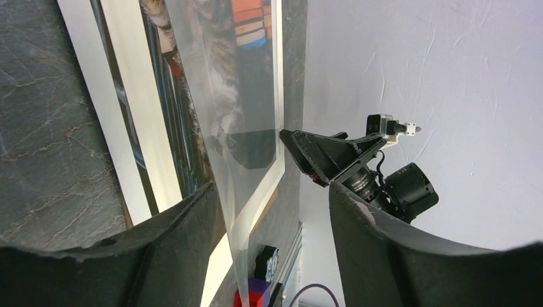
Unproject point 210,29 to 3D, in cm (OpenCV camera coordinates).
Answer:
(-5.5, -10.6, 23.2)

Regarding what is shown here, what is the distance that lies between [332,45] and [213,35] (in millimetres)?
411

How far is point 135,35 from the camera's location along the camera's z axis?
159 millimetres

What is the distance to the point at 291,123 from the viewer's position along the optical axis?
1.731ft

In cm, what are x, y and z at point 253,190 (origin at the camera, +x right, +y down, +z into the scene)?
(-3.0, 4.9, 37.2)

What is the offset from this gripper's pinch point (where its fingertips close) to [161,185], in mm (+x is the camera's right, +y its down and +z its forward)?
(-79, 3, 46)

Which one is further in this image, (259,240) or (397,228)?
(259,240)

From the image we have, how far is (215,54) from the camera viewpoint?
24.3 cm

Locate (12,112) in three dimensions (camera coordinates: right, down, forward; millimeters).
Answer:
(-104, -17, 108)

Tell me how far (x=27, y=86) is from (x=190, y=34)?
0.12 metres

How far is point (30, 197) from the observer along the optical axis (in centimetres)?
11.8

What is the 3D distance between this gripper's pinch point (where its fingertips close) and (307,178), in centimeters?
54.0

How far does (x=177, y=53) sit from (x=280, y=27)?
9.73 inches

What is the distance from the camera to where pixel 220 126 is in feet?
0.88

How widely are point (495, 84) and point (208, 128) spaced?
22.05 inches

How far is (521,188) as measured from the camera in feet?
1.83

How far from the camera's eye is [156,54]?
0.577ft

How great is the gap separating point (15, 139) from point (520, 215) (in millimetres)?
781

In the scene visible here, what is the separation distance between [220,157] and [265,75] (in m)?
0.14

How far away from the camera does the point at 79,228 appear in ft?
0.46

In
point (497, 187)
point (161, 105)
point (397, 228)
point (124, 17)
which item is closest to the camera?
point (397, 228)

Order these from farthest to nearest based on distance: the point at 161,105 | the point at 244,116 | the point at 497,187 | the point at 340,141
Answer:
the point at 497,187, the point at 340,141, the point at 244,116, the point at 161,105

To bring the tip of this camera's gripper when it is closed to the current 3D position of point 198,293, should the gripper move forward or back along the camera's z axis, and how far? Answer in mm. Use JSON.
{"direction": "back", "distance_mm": 38}

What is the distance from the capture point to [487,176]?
0.57m

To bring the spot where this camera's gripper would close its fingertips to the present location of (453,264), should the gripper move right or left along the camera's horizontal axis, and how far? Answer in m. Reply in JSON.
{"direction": "right", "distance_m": 0.031}

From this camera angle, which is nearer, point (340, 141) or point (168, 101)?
point (168, 101)

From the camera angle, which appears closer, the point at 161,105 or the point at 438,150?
the point at 161,105
